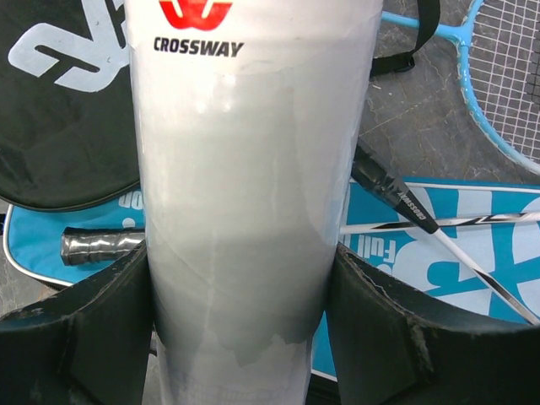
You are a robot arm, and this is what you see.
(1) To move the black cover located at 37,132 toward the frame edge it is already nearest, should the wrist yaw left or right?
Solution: Right.
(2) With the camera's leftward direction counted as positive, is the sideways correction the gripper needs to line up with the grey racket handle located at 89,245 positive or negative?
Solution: Positive.
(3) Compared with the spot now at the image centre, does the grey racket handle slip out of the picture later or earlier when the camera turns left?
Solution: Later.
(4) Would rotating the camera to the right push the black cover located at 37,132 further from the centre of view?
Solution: Yes.
